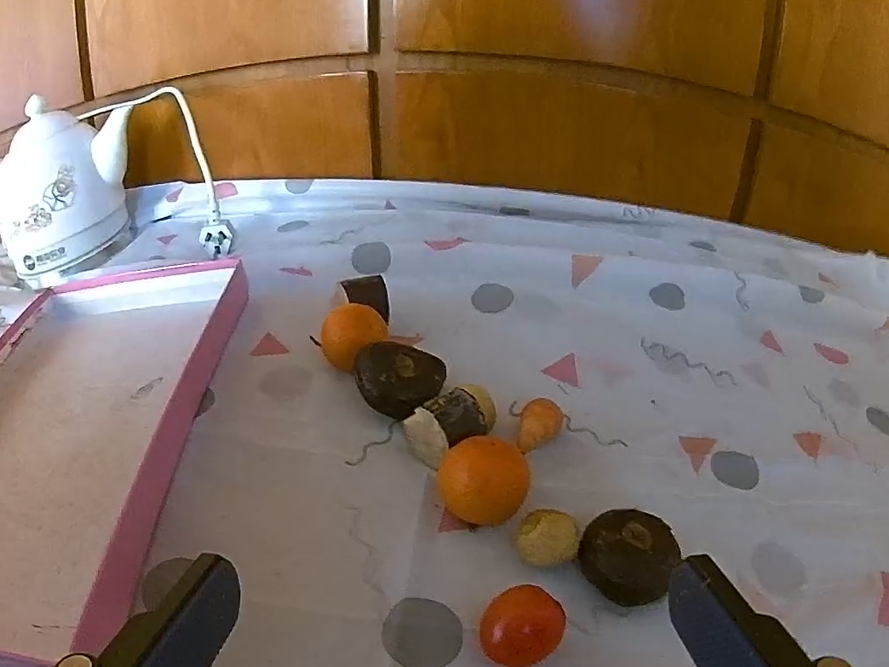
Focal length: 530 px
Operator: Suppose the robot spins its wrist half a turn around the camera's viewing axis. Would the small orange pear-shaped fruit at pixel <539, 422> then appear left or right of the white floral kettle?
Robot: Left
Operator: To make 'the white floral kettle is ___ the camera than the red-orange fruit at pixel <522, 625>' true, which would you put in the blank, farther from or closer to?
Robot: Farther from
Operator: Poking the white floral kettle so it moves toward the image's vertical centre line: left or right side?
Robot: Left
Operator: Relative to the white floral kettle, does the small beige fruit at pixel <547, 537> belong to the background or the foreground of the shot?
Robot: The foreground
